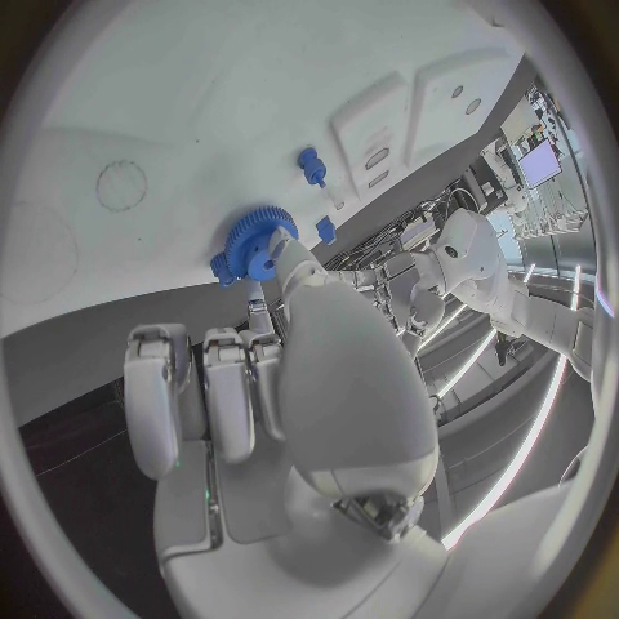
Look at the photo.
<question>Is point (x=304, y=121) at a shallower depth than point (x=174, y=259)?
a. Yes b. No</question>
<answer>a.</answer>
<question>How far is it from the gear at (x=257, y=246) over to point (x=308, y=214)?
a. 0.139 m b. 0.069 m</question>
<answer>b.</answer>
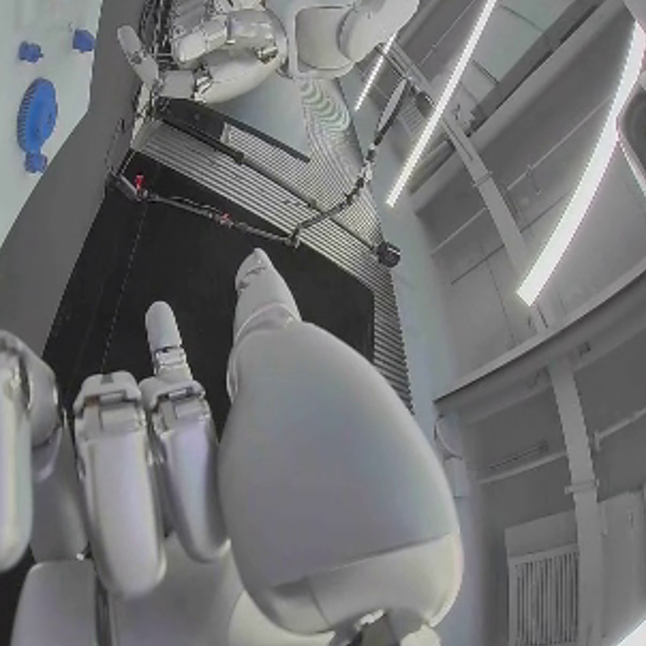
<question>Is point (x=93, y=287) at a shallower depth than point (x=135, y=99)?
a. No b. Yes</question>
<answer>a.</answer>
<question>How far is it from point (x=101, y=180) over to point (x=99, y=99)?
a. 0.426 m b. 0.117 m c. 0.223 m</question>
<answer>c.</answer>
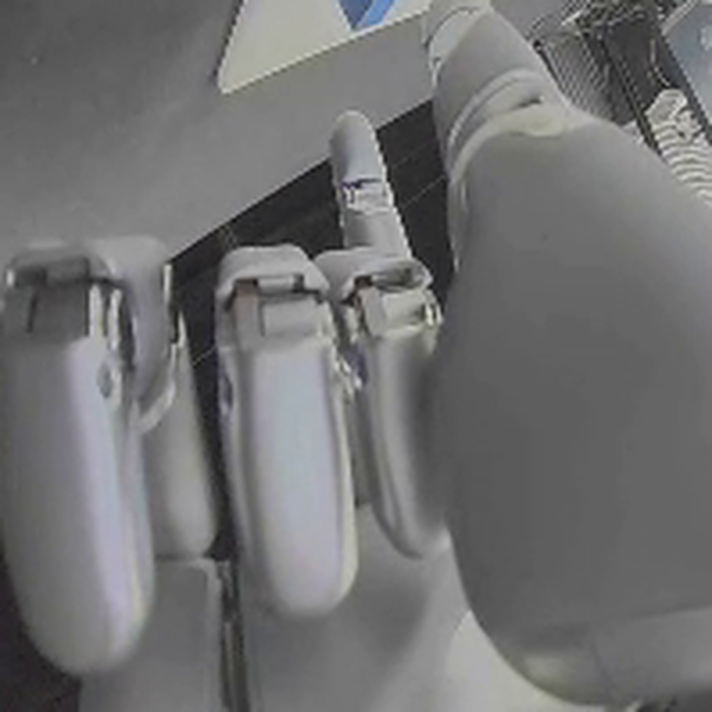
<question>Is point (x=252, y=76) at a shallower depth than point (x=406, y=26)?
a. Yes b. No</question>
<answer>a.</answer>
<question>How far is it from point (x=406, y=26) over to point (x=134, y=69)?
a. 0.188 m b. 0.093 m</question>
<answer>a.</answer>
